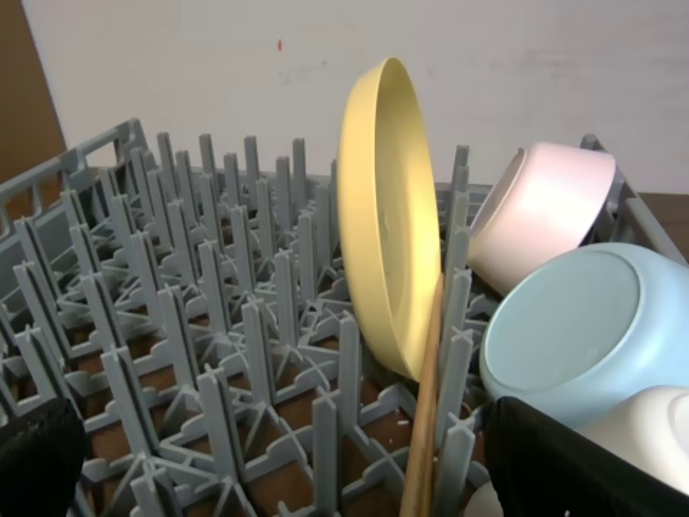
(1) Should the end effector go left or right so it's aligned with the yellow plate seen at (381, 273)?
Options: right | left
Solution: right
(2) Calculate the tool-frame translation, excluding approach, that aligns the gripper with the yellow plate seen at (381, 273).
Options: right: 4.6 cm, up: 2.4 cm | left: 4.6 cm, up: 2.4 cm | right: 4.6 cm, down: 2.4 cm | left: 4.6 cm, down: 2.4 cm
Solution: right: 4.6 cm, down: 2.4 cm
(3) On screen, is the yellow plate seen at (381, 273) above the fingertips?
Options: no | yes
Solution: yes
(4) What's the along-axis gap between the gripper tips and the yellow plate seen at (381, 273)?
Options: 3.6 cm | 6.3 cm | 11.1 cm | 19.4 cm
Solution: 11.1 cm
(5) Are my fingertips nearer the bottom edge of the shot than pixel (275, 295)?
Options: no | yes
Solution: yes
